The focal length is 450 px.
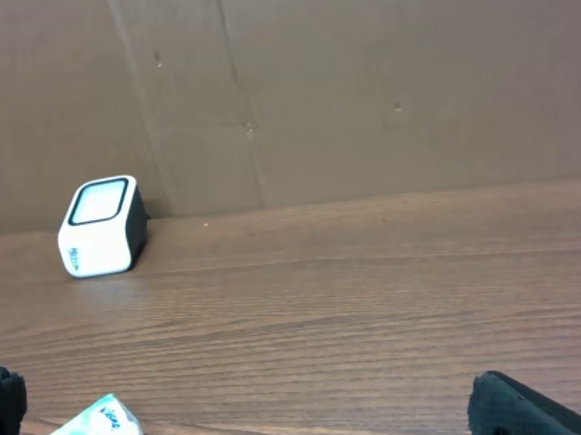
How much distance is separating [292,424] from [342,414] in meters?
0.035

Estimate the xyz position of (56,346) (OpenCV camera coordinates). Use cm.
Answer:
(-23.4, 12.9, 43.2)

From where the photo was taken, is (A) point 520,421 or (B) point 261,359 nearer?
(A) point 520,421

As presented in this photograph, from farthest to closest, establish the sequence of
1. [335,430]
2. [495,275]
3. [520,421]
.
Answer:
[495,275]
[335,430]
[520,421]

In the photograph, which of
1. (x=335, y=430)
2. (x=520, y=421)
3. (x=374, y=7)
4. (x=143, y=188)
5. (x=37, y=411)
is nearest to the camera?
(x=520, y=421)

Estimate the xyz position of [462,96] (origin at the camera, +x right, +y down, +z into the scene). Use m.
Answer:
(0.206, -0.145, 0.563)

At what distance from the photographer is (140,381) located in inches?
14.59

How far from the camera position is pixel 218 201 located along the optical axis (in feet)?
2.213

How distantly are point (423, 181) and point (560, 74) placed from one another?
191 millimetres

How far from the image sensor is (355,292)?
1.443ft

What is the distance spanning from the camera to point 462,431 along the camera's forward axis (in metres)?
0.287

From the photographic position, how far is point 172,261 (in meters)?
0.559

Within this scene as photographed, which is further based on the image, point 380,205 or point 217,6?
point 380,205

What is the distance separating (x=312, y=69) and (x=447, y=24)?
16.0cm

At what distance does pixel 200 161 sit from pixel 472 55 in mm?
372

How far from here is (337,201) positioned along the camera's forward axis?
25.31 inches

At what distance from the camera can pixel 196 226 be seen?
2.126ft

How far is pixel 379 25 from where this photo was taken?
54.0cm

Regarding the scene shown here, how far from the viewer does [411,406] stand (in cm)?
31.0

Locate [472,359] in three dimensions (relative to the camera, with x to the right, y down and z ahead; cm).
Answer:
(13.3, 10.4, 34.1)

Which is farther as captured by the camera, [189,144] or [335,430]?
[189,144]

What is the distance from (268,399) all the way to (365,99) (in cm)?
39.1

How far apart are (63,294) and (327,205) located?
14.20 inches
